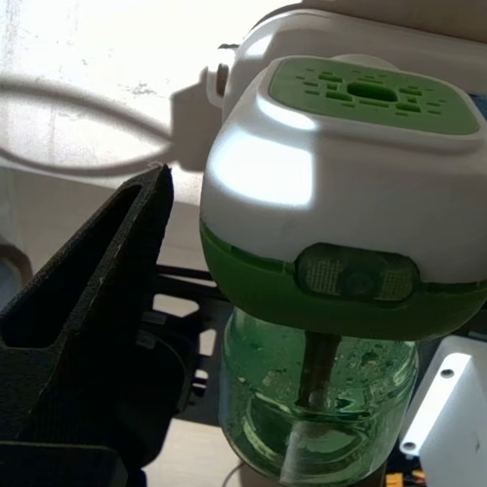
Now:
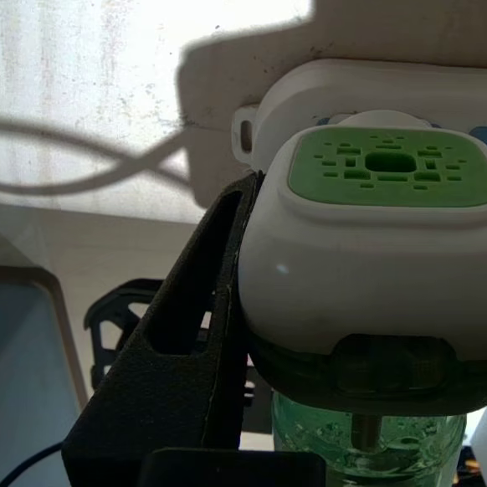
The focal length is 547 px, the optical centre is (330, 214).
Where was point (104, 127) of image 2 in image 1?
[66, 85]
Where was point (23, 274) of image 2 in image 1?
out of view
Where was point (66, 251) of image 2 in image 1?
[40, 232]
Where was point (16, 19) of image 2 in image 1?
out of view
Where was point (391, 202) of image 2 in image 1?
moved
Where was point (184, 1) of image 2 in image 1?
out of view
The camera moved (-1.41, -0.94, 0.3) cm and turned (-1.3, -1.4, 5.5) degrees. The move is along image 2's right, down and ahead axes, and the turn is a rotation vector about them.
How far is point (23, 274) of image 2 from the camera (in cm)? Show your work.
Same point in image 1: out of view, so can't triangulate
Estimated depth ≈ 120.8 cm
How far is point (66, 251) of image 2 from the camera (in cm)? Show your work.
Same point in image 1: (40, 232)
Lens distortion: small
Corrected for the turn = (40, 232) rotated by (1.3, 1.4, -5.5) degrees = (60, 246)
Shift in x = 60 - 66 = -6 px, too small to triangulate
Estimated depth ≈ 117.8 cm
